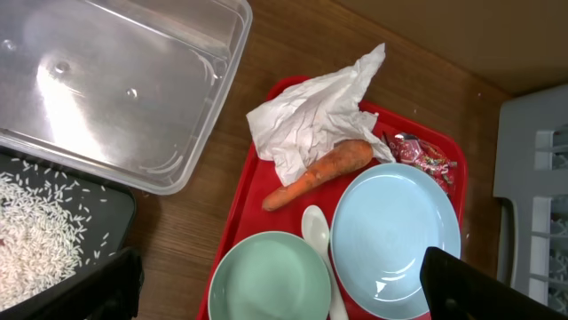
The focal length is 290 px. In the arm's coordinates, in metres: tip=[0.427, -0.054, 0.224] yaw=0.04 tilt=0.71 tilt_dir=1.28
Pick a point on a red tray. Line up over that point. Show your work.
Red tray: at (249, 221)
Where the gripper would land: (227, 232)
Error right in the picture ≈ 0.025 m
Error up in the picture ≈ 0.011 m
Picture right, in the arm's axes = (cos(yaw), sin(yaw)) = (cos(0.04), sin(0.04)) = (0.999, 0.040)
Picture up, in the arm's axes = (-sin(yaw), cos(yaw)) = (-0.040, 0.999)
Move = error right × picture right + error up × picture up = 0.025 × (0.999, 0.040) + 0.011 × (-0.040, 0.999) = (0.025, 0.012) m
Target = tip + move = (0.427, -0.054) + (0.025, 0.012) = (0.452, -0.042) m
Length of the move = √(0.025² + 0.012²) = 0.028 m
Lined up before moving (within 0.02 m)? 0.028 ≥ 0.02, so no
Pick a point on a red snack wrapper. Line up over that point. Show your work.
Red snack wrapper: at (414, 152)
Where the gripper would land: (227, 232)
Error right in the picture ≈ 0.244 m
Error up in the picture ≈ 0.104 m
Picture right, in the arm's axes = (cos(yaw), sin(yaw)) = (cos(0.04), sin(0.04)) = (0.999, 0.040)
Picture up, in the arm's axes = (-sin(yaw), cos(yaw)) = (-0.040, 0.999)
Move = error right × picture right + error up × picture up = 0.244 × (0.999, 0.040) + 0.104 × (-0.040, 0.999) = (0.240, 0.114) m
Target = tip + move = (0.427, -0.054) + (0.240, 0.114) = (0.667, 0.060) m
Length of the move = √(0.240² + 0.114²) = 0.266 m
Lined up before moving (within 0.02 m)? 0.266 ≥ 0.02, so no
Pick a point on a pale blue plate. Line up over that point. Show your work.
Pale blue plate: at (395, 219)
Where the gripper would land: (227, 232)
Error right in the picture ≈ 0.214 m
Error up in the picture ≈ 0.016 m
Picture right, in the arm's axes = (cos(yaw), sin(yaw)) = (cos(0.04), sin(0.04)) = (0.999, 0.040)
Picture up, in the arm's axes = (-sin(yaw), cos(yaw)) = (-0.040, 0.999)
Move = error right × picture right + error up × picture up = 0.214 × (0.999, 0.040) + 0.016 × (-0.040, 0.999) = (0.213, 0.025) m
Target = tip + move = (0.427, -0.054) + (0.213, 0.025) = (0.640, -0.029) m
Length of the move = √(0.213² + 0.025²) = 0.214 m
Lined up before moving (within 0.02 m)? 0.214 ≥ 0.02, so no
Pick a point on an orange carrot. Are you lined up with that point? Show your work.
Orange carrot: at (350, 156)
Where the gripper would land: (227, 232)
Error right in the picture ≈ 0.133 m
Error up in the picture ≈ 0.086 m
Picture right, in the arm's axes = (cos(yaw), sin(yaw)) = (cos(0.04), sin(0.04)) = (0.999, 0.040)
Picture up, in the arm's axes = (-sin(yaw), cos(yaw)) = (-0.040, 0.999)
Move = error right × picture right + error up × picture up = 0.133 × (0.999, 0.040) + 0.086 × (-0.040, 0.999) = (0.129, 0.091) m
Target = tip + move = (0.427, -0.054) + (0.129, 0.091) = (0.556, 0.037) m
Length of the move = √(0.129² + 0.091²) = 0.158 m
Lined up (within 0.02 m)? 0.158 ≥ 0.02, so no
